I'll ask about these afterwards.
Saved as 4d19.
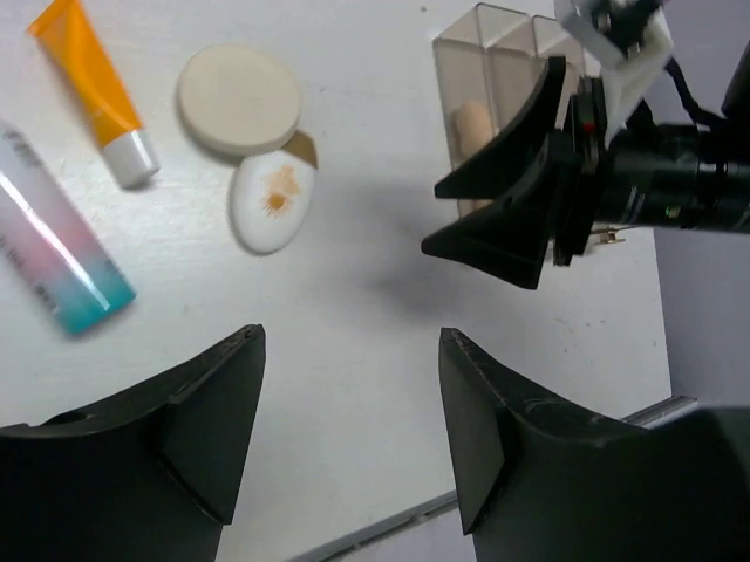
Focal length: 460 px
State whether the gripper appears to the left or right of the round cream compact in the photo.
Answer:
right
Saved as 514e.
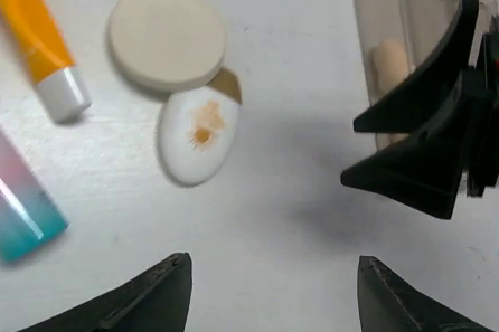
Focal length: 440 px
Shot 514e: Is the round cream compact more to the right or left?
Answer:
left
